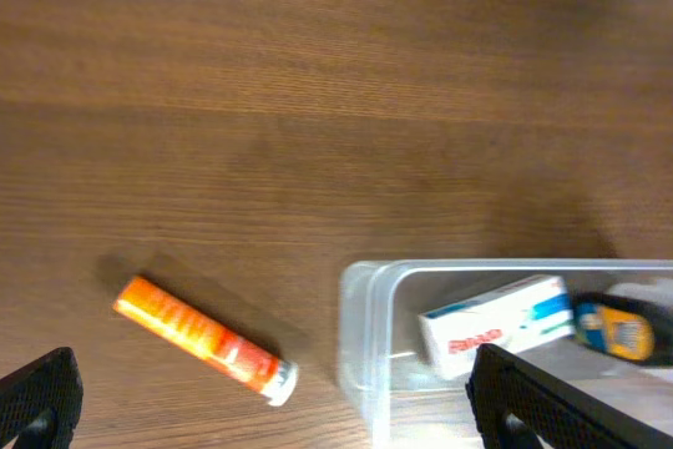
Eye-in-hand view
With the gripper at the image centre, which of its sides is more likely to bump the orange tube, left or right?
Left.
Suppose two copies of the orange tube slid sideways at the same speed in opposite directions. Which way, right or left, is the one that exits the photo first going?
Left.
